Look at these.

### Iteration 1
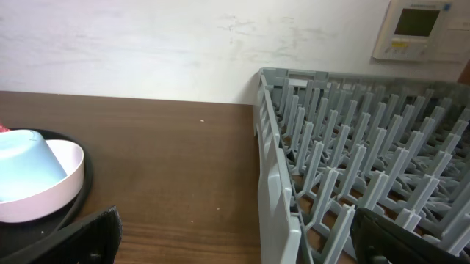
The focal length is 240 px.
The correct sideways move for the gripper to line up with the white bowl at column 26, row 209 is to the left.
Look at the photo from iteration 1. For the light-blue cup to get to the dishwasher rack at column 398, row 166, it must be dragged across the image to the right.

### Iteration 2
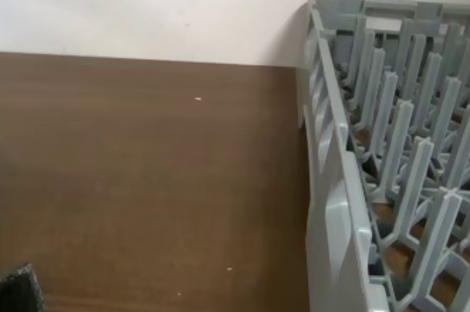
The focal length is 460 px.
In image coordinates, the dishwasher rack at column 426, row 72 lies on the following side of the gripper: right.
